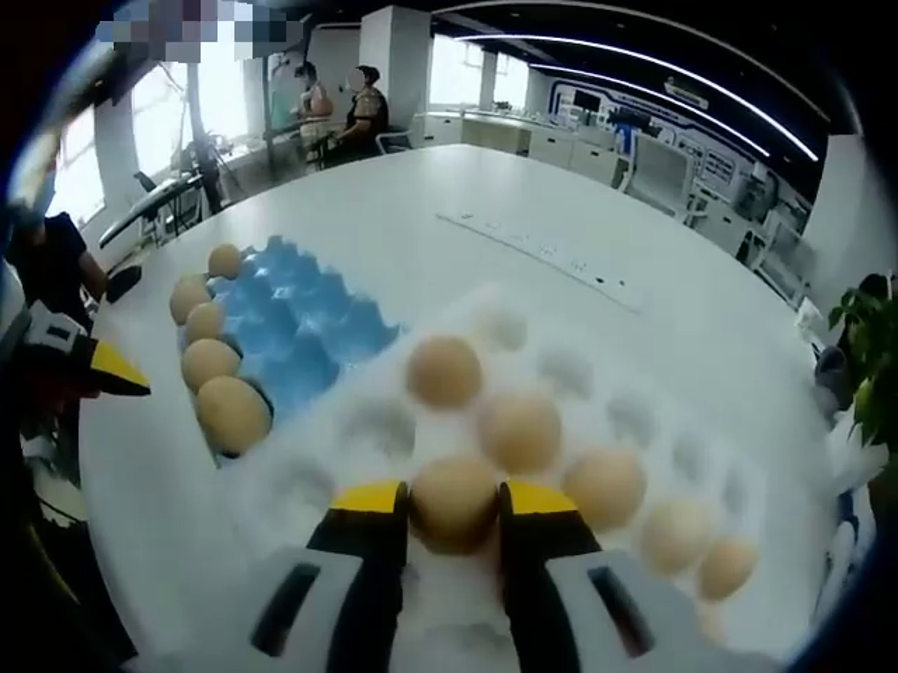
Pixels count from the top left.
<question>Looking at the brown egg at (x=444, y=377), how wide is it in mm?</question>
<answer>41 mm.</answer>
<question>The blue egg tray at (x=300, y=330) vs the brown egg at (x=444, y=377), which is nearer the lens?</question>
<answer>The brown egg.</answer>
